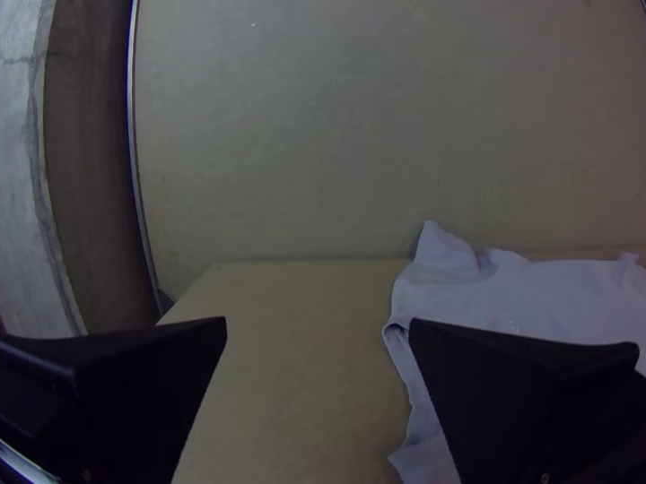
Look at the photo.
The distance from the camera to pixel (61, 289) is 384 millimetres.
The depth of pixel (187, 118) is 527 millimetres.
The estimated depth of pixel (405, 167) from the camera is 541 millimetres.
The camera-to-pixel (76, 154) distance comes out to 417 millimetres.
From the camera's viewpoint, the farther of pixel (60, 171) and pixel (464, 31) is pixel (464, 31).
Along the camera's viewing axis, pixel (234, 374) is 278 millimetres out.
